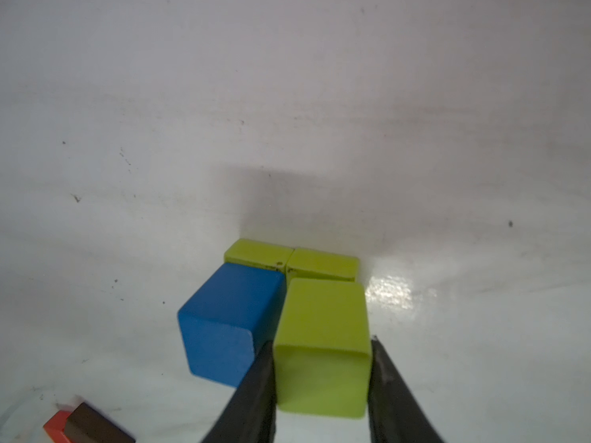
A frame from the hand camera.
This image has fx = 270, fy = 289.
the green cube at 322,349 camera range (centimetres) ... 7.9
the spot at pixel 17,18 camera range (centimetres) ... 12.7
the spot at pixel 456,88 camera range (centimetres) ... 8.0
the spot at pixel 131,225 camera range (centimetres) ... 15.7
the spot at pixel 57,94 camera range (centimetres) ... 13.7
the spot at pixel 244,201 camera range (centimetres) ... 12.6
